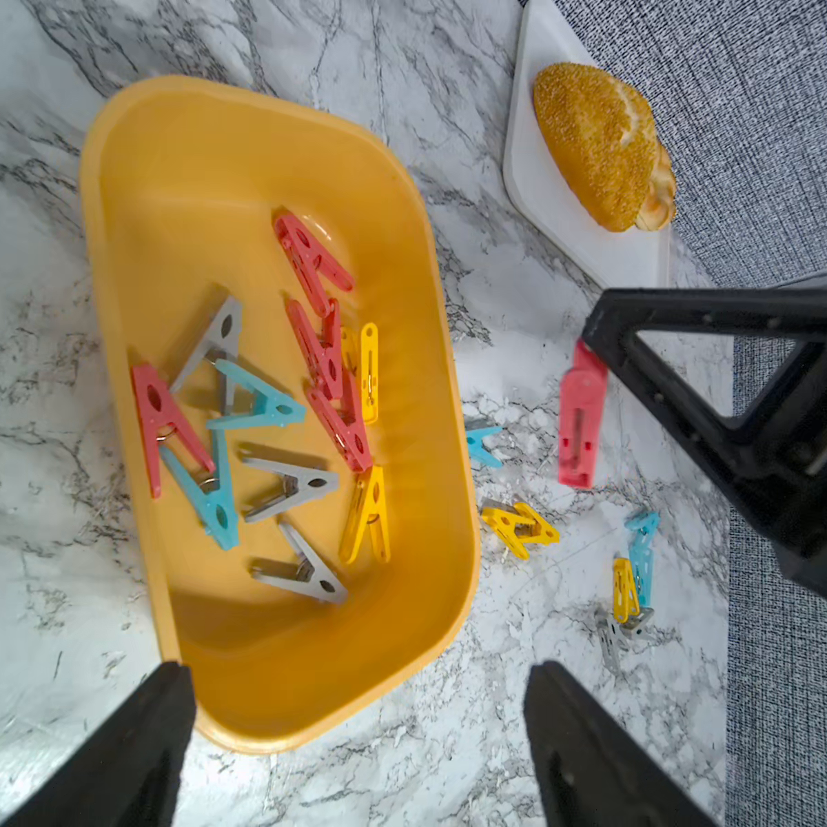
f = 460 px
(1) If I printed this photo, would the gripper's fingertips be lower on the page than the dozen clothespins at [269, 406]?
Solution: yes
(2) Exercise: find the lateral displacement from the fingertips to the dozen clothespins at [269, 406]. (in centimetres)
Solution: left by 3.9 centimetres
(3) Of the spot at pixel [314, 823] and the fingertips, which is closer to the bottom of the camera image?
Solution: the spot at pixel [314, 823]
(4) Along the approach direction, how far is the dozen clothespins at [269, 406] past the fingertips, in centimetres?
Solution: 14.6 centimetres
